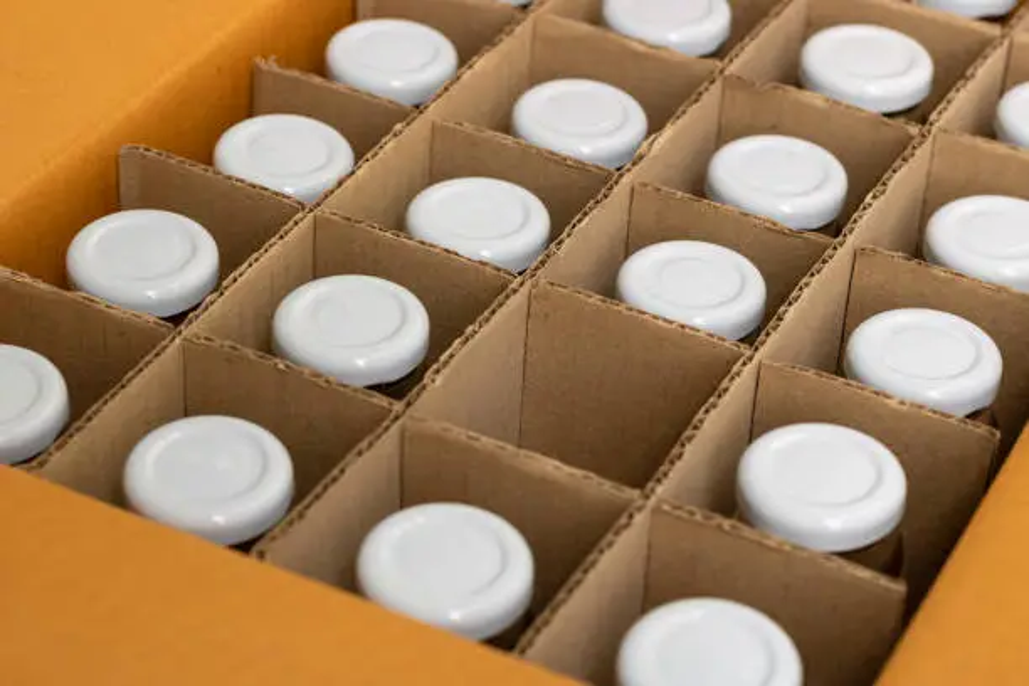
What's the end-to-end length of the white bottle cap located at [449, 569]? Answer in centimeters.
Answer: 4.1 cm
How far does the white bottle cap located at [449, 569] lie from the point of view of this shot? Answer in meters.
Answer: 0.710 m
